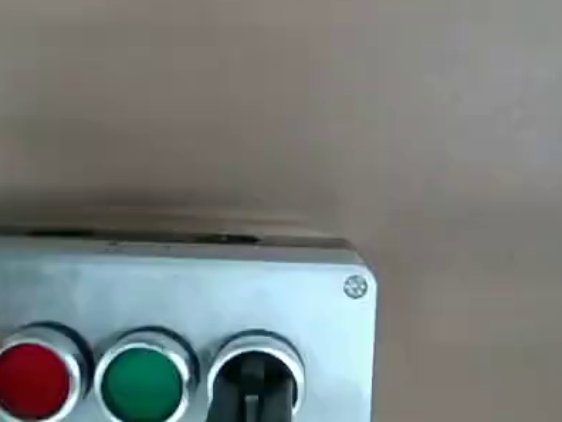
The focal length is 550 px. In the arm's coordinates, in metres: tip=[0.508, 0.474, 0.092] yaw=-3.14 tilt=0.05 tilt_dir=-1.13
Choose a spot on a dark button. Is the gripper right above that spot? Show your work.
Dark button: at (254, 374)
Where the gripper would land: (273, 323)
Error right in the picture ≈ -0.001 m
Error up in the picture ≈ 0.008 m, after correcting for the viewing angle (in raw pixels, the point is below the landing spot)
Picture right, in the arm's axes = (cos(yaw), sin(yaw)) = (cos(-3.14), sin(-3.14)) = (-1.000, -0.002)
Picture up, in the arm's axes = (-sin(yaw), cos(yaw)) = (0.002, -1.000)
Move = error right * picture right + error up * picture up = -0.001 * (-1.000, -0.002) + 0.008 * (0.002, -1.000) = (0.001, -0.008) m
Goal = tip + move = (0.508, 0.474) + (0.001, -0.008) = (0.509, 0.466) m
Length of the move = sqrt(0.001^2 + (-0.008)^2) = 0.008 m
Lined up (within 0.02 m)? 0.008 < 0.02, so yes
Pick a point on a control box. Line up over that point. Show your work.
Control box: at (104, 355)
Where the gripper would land: (273, 323)
Error right in the picture ≈ -0.044 m
Error up in the picture ≈ 0.012 m, after correcting for the viewing angle (in raw pixels, the point is below the landing spot)
Picture right, in the arm's axes = (cos(yaw), sin(yaw)) = (cos(-3.14), sin(-3.14)) = (-1.000, -0.002)
Picture up, in the arm's axes = (-sin(yaw), cos(yaw)) = (0.002, -1.000)
Move = error right * picture right + error up * picture up = -0.044 * (-1.000, -0.002) + 0.012 * (0.002, -1.000) = (0.044, -0.012) m
Goal = tip + move = (0.508, 0.474) + (0.044, -0.012) = (0.552, 0.462) m
Length of the move = sqrt(0.044^2 + (-0.012)^2) = 0.046 m
Already lined up (within 0.02 m)? 0.046 >= 0.02, so no
